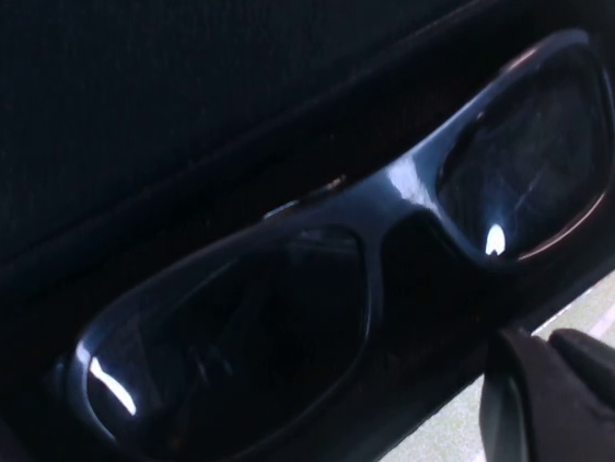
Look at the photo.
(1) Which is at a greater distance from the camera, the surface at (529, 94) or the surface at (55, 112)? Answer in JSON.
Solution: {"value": "surface at (529, 94)"}
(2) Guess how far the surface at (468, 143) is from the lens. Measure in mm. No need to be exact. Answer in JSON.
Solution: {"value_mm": 128}
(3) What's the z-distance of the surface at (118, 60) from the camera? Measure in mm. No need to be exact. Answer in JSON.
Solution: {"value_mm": 117}
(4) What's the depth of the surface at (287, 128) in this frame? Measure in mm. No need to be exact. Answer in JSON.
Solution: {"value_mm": 123}
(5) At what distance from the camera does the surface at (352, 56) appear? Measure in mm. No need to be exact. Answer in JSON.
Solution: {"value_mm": 129}
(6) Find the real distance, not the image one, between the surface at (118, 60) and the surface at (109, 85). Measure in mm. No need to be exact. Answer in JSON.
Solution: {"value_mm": 5}
